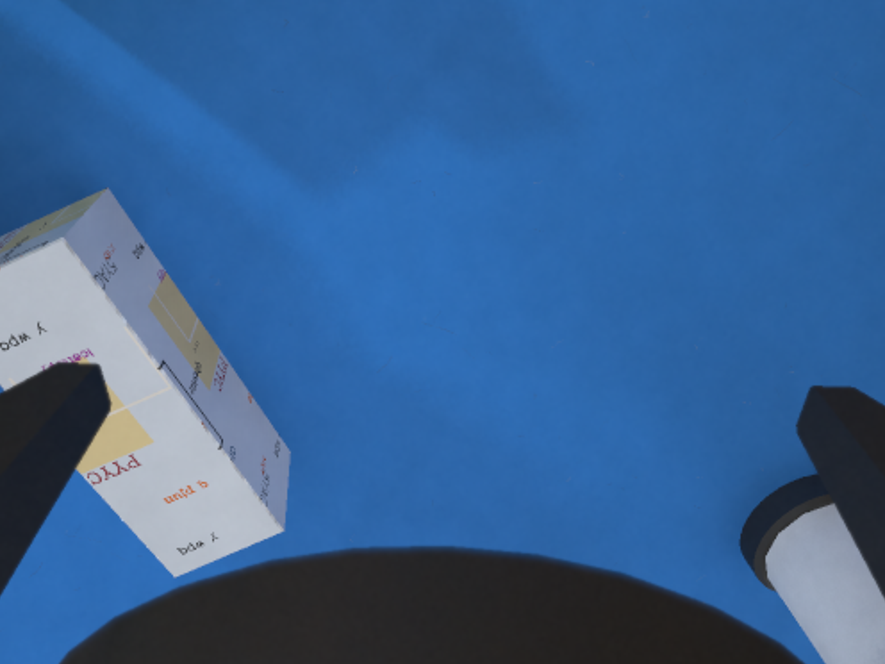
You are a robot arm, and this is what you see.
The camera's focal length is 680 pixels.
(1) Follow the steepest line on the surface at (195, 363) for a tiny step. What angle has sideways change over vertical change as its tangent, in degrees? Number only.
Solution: 0
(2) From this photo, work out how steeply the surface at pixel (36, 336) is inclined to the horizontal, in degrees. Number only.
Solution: 0
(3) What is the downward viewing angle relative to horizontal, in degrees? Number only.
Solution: 58
